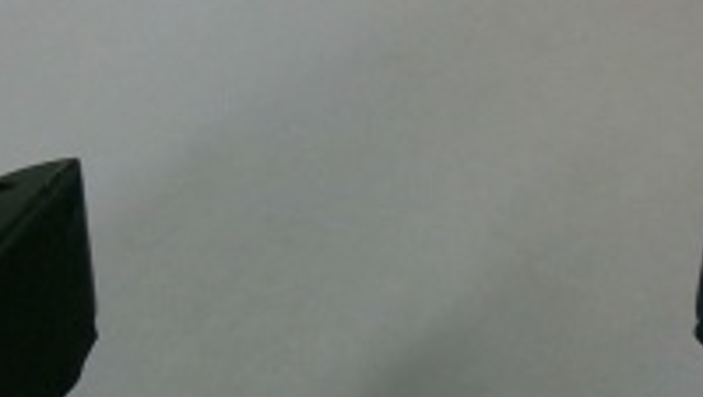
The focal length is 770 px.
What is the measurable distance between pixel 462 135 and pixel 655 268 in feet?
0.164

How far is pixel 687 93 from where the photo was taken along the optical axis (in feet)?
0.564

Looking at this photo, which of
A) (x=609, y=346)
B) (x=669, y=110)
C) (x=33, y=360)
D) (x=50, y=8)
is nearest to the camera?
(x=33, y=360)

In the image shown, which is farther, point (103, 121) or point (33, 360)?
point (103, 121)

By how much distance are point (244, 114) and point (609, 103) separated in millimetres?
86

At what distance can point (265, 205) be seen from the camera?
0.174m

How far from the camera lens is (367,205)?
171 millimetres

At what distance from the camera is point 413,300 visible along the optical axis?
0.523 ft

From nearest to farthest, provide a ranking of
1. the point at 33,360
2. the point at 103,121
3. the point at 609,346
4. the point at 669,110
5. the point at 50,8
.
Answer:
1. the point at 33,360
2. the point at 609,346
3. the point at 669,110
4. the point at 103,121
5. the point at 50,8

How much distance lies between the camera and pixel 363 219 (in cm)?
16.9

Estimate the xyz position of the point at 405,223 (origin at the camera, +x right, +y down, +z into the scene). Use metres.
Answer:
(0.012, 0.005, 0.167)

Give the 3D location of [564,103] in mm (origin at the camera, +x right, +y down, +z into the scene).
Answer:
(49, -22, 175)

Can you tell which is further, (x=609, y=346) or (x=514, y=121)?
(x=514, y=121)

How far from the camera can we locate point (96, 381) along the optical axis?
6.34 inches

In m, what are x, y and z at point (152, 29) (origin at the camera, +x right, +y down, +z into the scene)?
(-0.054, -0.046, 0.204)

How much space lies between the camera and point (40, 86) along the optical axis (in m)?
0.201

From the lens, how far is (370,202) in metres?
0.171

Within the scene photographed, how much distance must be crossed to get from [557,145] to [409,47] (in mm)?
45

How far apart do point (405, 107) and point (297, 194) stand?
3.3 centimetres

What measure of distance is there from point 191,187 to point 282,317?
0.040m

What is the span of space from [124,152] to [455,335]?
0.299ft

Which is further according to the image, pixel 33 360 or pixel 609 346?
pixel 609 346

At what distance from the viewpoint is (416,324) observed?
0.157 m
